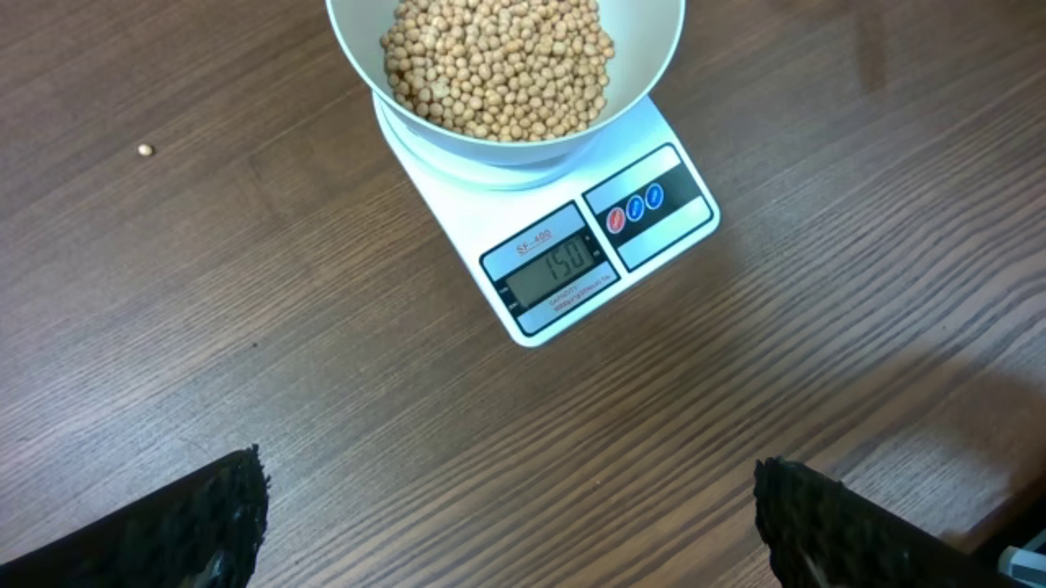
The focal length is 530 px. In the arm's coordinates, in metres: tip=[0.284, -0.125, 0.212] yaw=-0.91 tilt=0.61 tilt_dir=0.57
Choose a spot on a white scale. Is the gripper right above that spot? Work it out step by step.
White scale: pixel (564, 227)
Spot straight below the gripper: (497, 408)
Gap right in the image ≈ 0.037 m
Gap up in the image ≈ 0.106 m
Image right, in the arm's axes = (cos(yaw), sin(yaw)) = (cos(-0.91), sin(-0.91)) = (0.614, -0.790)
Image up, in the arm's axes = (-sin(yaw), cos(yaw)) = (0.790, 0.614)
Move = gap right * image right + gap up * image up = 0.037 * (0.614, -0.790) + 0.106 * (0.790, 0.614) = (0.106, 0.036) m
Goal = tip + move = (0.284, -0.125) + (0.106, 0.036) = (0.390, -0.089) m
Distance to move = sqrt(0.106^2 + 0.036^2) = 0.112 m
Lined up (within 0.02 m)? 0.112 >= 0.02, so no
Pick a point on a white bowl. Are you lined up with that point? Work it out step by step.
White bowl: pixel (357, 30)
Spot straight below the gripper: (497, 408)
Gap right in the image ≈ -0.073 m
Gap up in the image ≈ 0.182 m
Image right, in the arm's axes = (cos(yaw), sin(yaw)) = (cos(-0.91), sin(-0.91)) = (0.614, -0.790)
Image up, in the arm's axes = (-sin(yaw), cos(yaw)) = (0.790, 0.614)
Move = gap right * image right + gap up * image up = -0.073 * (0.614, -0.790) + 0.182 * (0.790, 0.614) = (0.099, 0.169) m
Goal = tip + move = (0.284, -0.125) + (0.099, 0.169) = (0.383, 0.044) m
Distance to move = sqrt(0.099^2 + 0.169^2) = 0.196 m
Lined up (within 0.02 m)? 0.196 >= 0.02, so no
